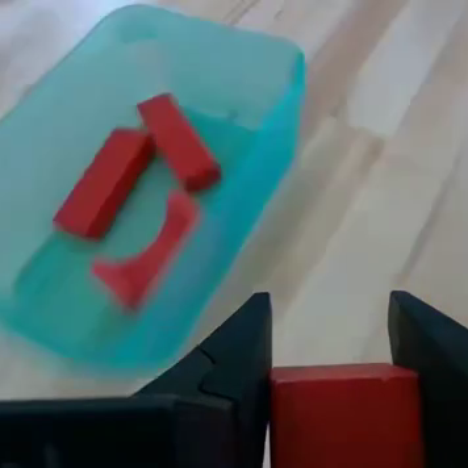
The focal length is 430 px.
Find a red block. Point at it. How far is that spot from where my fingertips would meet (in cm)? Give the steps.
Where the fingertips would meet: at (327, 315), depth ≈ 11.0 cm
Red block: at (346, 420), depth ≈ 7.8 cm
Forward = object depth − fingertip depth = 7.8 − 11.0 = -3.2 cm
Right of the fingertips ≈ 0.1 cm
Down from the fingertips ≈ 1.4 cm
Distance = √(forward² + right² + down²) = √((-3.2)² + 0.1² + 1.4²) = 3.5 cm
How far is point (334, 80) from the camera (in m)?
0.307
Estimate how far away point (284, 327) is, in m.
0.220
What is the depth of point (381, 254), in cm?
23.7
